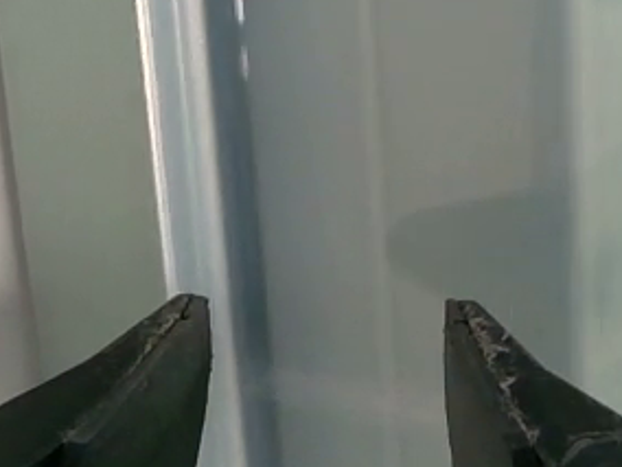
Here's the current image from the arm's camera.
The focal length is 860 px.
Find out if the point at <3, 329> is farther than 6 in from the camera
A) No
B) Yes
B) Yes
Find out if the point at <145, 450> is farther than 2 in from the camera
A) Yes
B) No
A) Yes
Find out if the point at <174, 465> is farther than 11 in from the camera
A) Yes
B) No
B) No
